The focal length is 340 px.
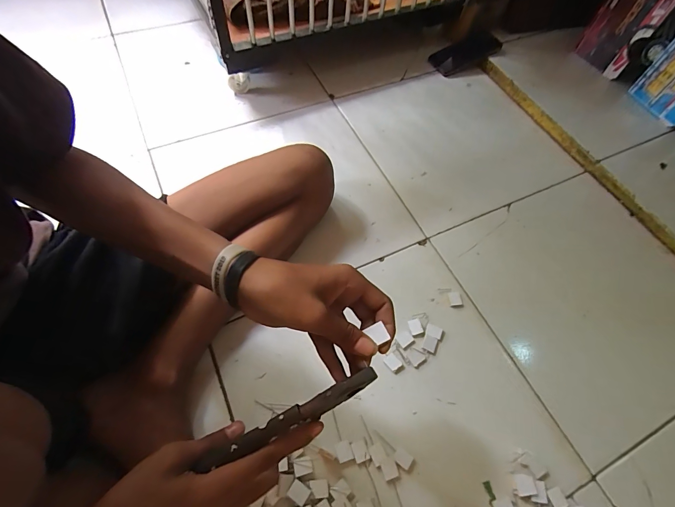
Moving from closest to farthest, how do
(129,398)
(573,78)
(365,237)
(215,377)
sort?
(129,398) → (215,377) → (365,237) → (573,78)

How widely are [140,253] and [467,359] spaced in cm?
45.0

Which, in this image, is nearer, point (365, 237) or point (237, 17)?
point (365, 237)

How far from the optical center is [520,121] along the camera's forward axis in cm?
73.5

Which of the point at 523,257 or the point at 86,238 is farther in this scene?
the point at 523,257

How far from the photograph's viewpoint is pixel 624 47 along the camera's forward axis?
74.7cm

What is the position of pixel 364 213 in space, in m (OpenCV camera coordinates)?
(0.049, -0.071, 0.618)

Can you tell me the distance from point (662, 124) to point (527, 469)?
76.6 centimetres

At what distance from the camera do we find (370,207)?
62.8 centimetres

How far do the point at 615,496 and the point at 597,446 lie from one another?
0.055 m

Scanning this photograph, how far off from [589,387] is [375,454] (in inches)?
13.38

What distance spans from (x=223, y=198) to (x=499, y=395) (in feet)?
1.594

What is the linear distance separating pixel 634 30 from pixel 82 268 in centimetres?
110.0

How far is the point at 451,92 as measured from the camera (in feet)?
2.535

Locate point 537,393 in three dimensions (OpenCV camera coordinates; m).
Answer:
(0.286, 0.199, 0.490)

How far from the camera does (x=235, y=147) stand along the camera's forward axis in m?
0.707

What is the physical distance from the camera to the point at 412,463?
44.1 centimetres

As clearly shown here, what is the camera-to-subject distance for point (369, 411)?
470 millimetres

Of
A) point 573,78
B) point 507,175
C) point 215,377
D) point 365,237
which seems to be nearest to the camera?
point 215,377

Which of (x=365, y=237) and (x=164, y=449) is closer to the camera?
(x=164, y=449)

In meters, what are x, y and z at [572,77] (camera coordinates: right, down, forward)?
(0.546, -0.408, 0.798)

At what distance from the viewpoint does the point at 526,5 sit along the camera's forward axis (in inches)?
33.66

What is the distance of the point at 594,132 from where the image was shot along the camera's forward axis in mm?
766
